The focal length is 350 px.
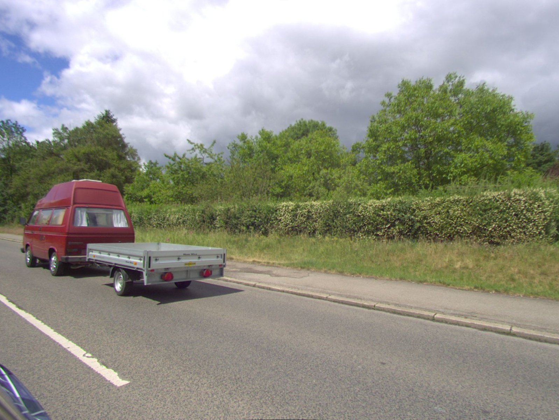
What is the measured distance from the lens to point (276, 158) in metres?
27.6

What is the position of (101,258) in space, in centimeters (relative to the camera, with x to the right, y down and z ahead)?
(-410, 109, 813)

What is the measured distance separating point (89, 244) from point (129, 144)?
145 ft

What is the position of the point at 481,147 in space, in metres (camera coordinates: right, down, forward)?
(8.74, -2.64, 14.90)

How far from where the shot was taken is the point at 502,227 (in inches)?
397

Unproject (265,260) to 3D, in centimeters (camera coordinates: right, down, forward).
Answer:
(-53, 182, 1295)

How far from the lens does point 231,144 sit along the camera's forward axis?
2748 cm

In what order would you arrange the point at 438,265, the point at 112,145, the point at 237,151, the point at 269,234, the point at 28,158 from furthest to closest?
1. the point at 28,158
2. the point at 112,145
3. the point at 237,151
4. the point at 269,234
5. the point at 438,265

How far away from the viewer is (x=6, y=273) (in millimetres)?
9530

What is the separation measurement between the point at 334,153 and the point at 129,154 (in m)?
25.6

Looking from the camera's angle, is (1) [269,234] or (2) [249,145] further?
(2) [249,145]

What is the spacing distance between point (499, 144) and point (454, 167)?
1922mm

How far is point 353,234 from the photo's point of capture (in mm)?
13123

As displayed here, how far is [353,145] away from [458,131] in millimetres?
4981

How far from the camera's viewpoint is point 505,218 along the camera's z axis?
10.0 metres

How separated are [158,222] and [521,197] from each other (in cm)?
1930

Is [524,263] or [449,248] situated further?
[449,248]

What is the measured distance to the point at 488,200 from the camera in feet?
33.9

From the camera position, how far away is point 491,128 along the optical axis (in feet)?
62.8

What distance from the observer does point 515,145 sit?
52.9 feet

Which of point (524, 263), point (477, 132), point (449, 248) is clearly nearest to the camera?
point (524, 263)

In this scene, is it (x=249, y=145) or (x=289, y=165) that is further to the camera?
(x=249, y=145)

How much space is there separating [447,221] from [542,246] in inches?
99.3
